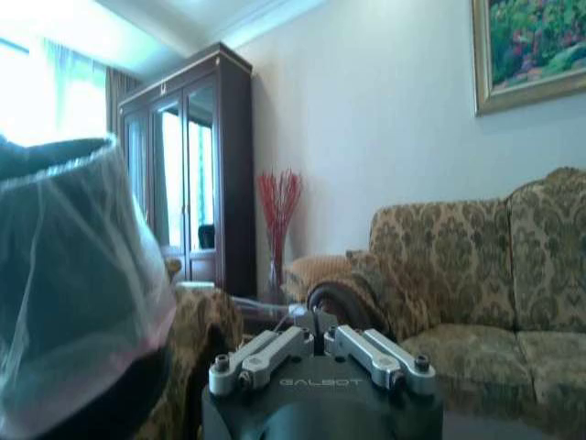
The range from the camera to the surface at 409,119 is 82.0 inches.
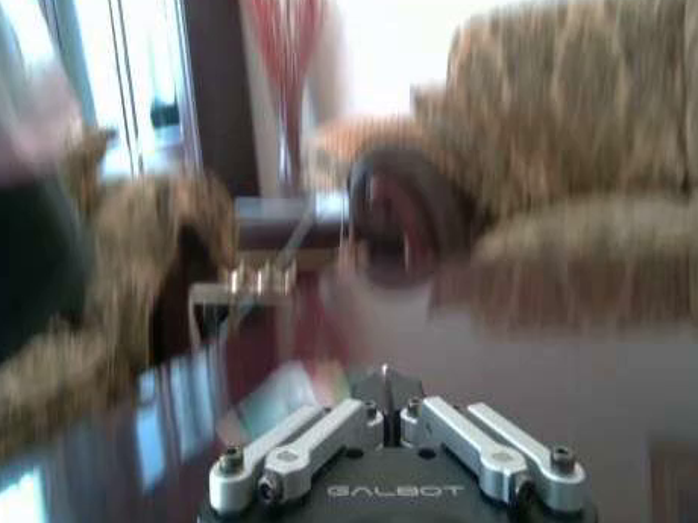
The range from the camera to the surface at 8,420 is 27.1 inches.
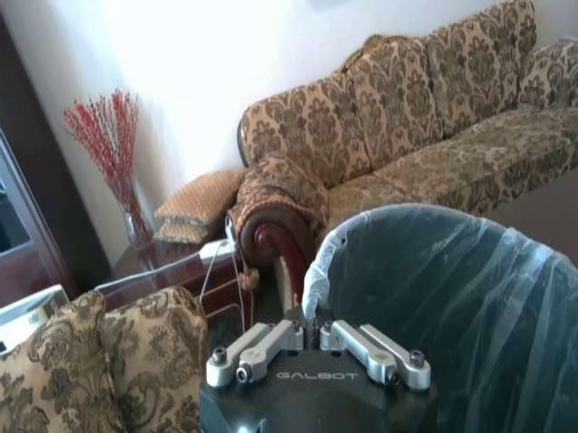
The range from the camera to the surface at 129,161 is 74.4 inches.
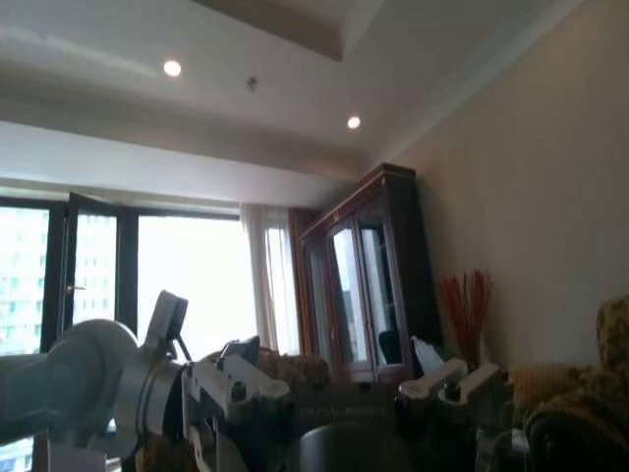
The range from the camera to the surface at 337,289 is 135.0 inches.
